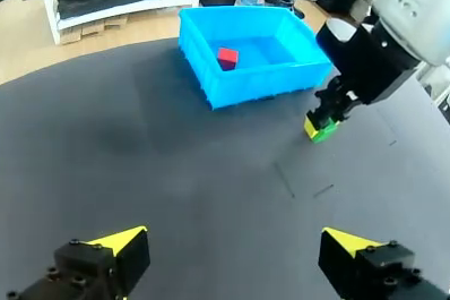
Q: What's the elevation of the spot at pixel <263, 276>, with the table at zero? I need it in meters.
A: 0.000
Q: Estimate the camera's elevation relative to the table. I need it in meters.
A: 0.256
